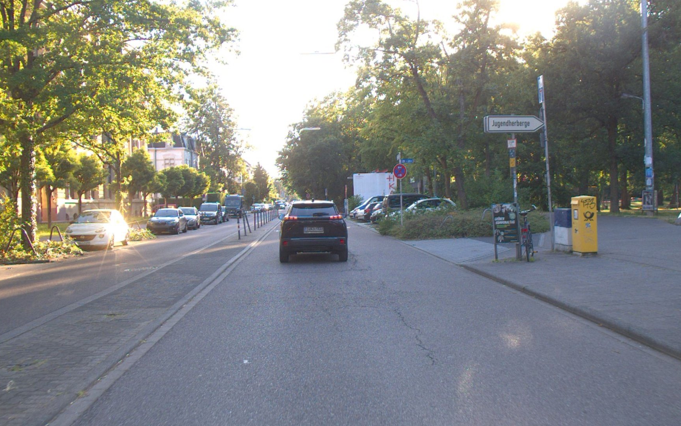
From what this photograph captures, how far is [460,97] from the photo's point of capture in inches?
1176

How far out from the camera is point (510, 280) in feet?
37.5

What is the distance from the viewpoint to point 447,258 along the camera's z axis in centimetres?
1659

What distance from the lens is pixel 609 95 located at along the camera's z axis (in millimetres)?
31289

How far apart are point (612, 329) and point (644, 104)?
2442cm

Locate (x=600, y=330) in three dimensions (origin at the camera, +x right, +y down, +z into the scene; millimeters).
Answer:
(3027, 1308, 7303)

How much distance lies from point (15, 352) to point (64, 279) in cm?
836

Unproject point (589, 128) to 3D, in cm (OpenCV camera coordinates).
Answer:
(1357, -441, 3406)

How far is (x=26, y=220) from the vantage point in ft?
66.8

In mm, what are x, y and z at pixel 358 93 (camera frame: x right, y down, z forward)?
(1075, -6850, 37804)

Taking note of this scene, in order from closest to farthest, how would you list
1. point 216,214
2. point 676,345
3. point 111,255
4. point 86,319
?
point 676,345
point 86,319
point 111,255
point 216,214

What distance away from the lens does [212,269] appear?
14.6 m

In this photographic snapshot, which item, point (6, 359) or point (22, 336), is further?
point (22, 336)

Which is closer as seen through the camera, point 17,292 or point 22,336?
point 22,336

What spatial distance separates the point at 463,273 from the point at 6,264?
13.4 m

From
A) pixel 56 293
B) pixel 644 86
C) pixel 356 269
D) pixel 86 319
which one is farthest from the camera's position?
pixel 644 86

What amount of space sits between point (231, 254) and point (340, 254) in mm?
4165

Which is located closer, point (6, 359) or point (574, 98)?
point (6, 359)

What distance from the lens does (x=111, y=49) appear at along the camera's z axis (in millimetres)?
17047

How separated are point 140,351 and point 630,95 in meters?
27.5

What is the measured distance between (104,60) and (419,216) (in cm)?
1420

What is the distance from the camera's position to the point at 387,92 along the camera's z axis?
36.0 meters

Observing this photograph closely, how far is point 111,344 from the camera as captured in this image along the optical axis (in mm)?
6870
